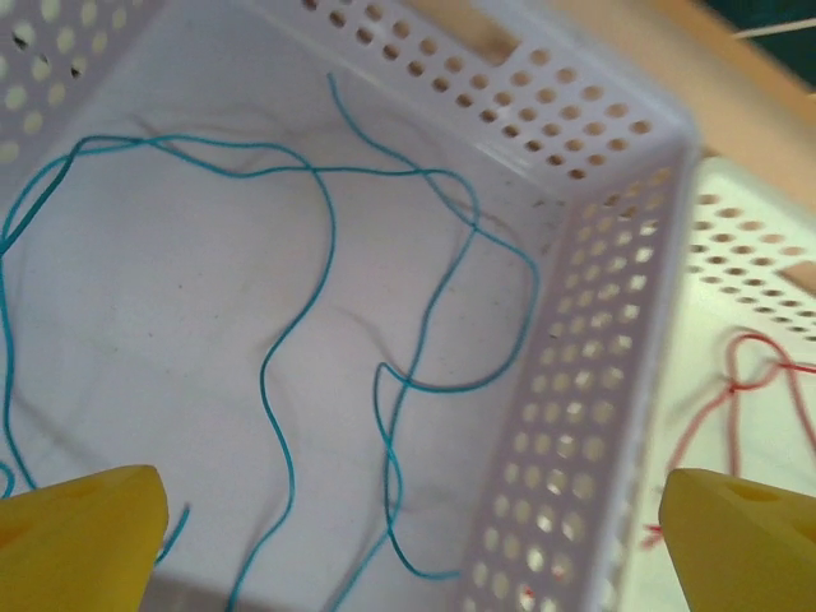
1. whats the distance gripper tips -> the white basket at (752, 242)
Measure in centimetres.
Roughly 24.8 cm.
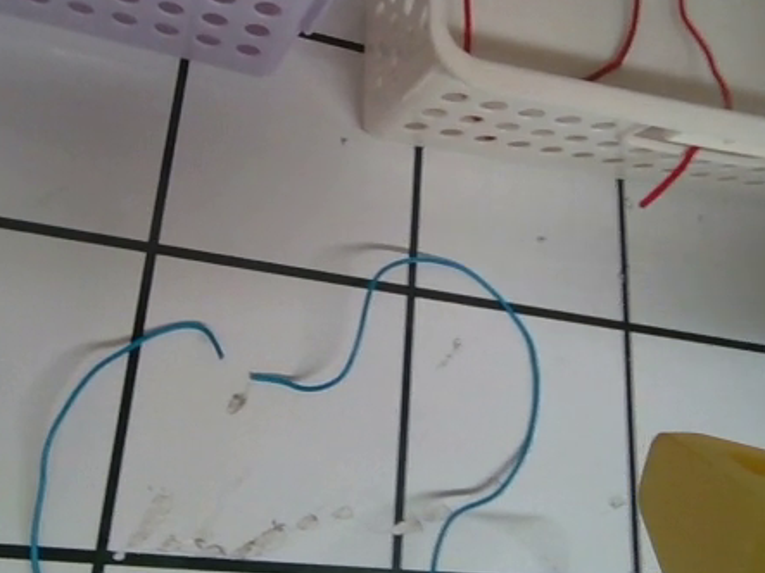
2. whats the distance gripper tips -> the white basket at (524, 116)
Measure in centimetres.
Roughly 17.9 cm.
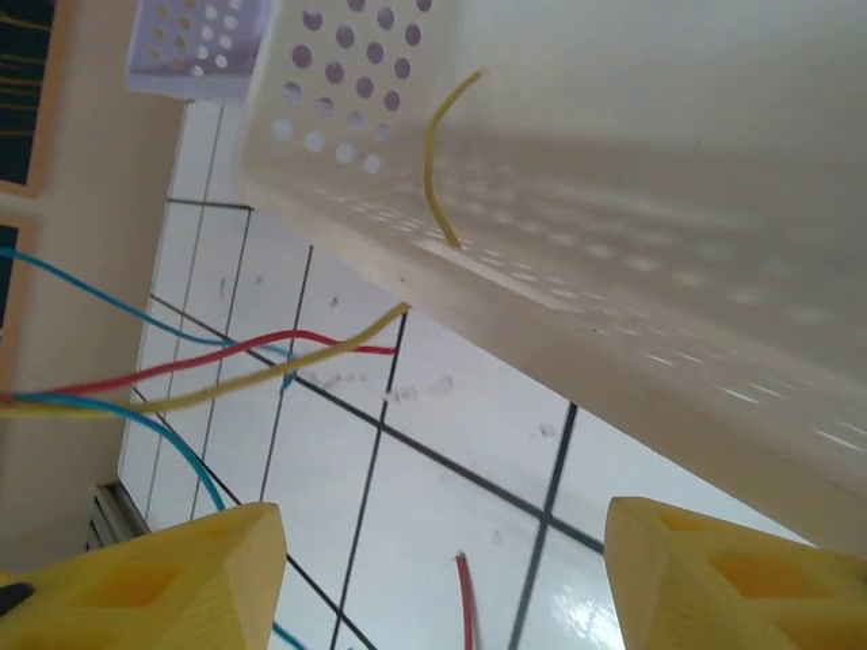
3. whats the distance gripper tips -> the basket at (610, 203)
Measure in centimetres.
Roughly 13.6 cm.
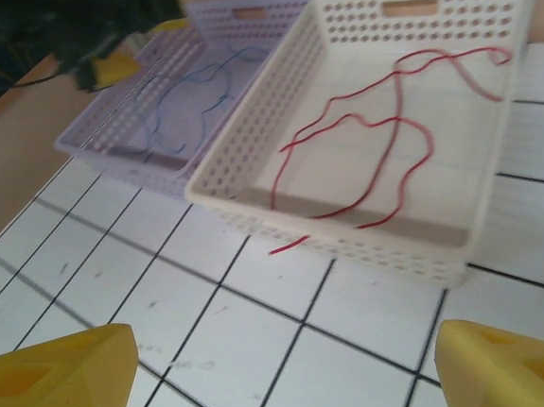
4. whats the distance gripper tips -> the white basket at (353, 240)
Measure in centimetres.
Roughly 19.3 cm.
